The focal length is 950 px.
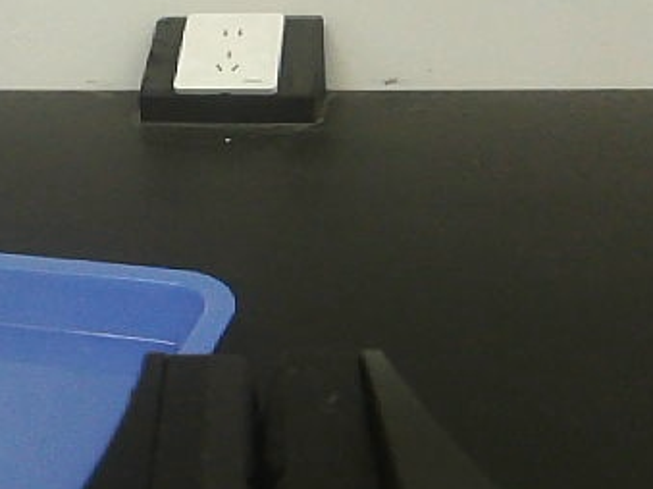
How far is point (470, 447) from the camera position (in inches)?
15.66

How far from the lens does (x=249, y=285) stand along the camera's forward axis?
1.707 ft

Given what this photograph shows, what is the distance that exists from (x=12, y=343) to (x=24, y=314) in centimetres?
1.7

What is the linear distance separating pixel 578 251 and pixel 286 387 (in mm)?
467

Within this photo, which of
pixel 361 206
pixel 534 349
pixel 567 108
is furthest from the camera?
pixel 567 108

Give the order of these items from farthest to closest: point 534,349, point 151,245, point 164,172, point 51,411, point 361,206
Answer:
point 164,172, point 361,206, point 151,245, point 534,349, point 51,411

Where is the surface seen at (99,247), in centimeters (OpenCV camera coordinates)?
(-13.6, 0.2, 56.7)

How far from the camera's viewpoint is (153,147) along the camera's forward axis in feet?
2.357

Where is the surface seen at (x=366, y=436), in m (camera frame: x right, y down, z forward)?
(0.004, 0.020, 0.101)

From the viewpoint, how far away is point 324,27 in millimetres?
808

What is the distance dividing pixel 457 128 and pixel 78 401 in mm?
407

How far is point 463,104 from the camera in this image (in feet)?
2.580

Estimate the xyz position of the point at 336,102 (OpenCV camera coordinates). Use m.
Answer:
(0.008, -0.120, 0.804)

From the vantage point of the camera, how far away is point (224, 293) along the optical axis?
17.66 inches

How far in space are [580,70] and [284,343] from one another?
462 millimetres

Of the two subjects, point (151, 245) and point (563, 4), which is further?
point (563, 4)

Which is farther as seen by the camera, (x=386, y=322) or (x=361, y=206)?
(x=361, y=206)

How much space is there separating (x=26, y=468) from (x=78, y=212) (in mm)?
255

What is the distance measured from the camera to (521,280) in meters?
0.522

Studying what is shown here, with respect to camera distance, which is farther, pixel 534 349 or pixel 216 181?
pixel 216 181

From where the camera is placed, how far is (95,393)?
0.432 m

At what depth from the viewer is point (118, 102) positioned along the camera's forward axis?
0.818m

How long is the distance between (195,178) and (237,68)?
150 millimetres
